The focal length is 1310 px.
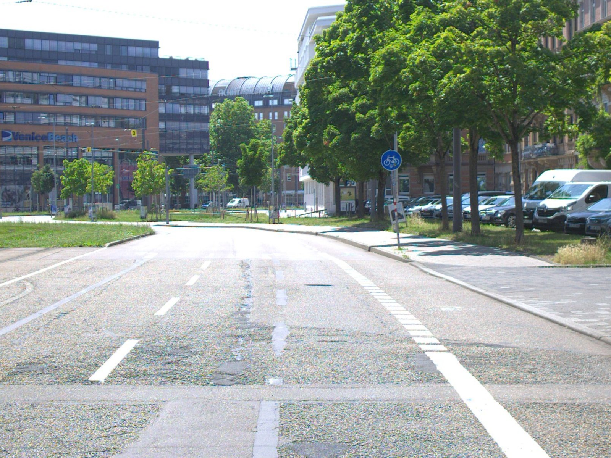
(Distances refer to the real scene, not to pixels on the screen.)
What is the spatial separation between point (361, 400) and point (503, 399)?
3.79 feet

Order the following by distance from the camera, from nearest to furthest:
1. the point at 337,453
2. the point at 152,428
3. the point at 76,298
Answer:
1. the point at 337,453
2. the point at 152,428
3. the point at 76,298

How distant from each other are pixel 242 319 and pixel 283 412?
265 inches

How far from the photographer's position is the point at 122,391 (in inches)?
409

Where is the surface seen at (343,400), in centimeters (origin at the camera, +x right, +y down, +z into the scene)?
(29, 132, 1012)

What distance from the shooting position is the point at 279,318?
16379mm

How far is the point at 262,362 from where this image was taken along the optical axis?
12.2m

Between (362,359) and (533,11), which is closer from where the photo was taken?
(362,359)

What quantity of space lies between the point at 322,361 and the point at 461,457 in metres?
4.52

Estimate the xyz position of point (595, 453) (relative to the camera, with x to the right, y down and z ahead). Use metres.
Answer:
(1.77, 1.37, 8.02)

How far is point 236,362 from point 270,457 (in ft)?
14.8

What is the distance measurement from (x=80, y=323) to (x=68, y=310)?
1.72 metres

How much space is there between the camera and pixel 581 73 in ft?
117

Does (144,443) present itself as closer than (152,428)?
Yes

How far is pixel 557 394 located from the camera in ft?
34.6

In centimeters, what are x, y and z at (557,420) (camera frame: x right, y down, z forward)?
(177, 134, 922)

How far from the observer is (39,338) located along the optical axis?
45.8 feet

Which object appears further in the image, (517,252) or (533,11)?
(533,11)

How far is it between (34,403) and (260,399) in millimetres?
1726

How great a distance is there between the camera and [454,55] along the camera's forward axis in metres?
37.9

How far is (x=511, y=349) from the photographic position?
13.5 m

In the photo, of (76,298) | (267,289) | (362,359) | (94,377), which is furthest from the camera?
(267,289)

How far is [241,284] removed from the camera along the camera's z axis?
22189 mm
